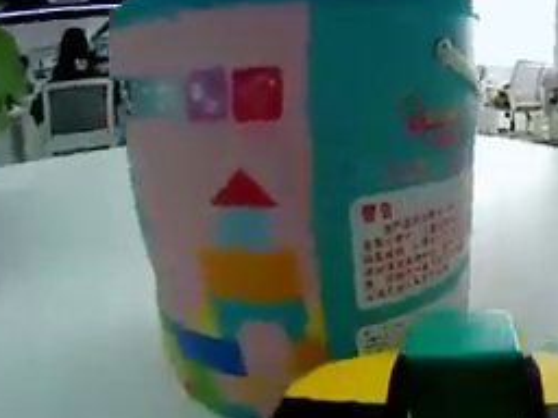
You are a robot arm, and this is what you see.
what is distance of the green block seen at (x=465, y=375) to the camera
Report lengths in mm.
105 millimeters
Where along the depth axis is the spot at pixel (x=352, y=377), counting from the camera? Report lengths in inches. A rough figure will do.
4 inches
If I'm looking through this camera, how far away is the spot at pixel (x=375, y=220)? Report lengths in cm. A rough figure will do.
18 centimeters
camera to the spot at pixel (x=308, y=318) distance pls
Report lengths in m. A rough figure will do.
0.19 meters
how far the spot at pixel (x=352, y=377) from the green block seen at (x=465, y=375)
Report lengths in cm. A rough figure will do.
3 centimeters
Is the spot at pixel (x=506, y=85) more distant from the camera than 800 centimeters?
Nope
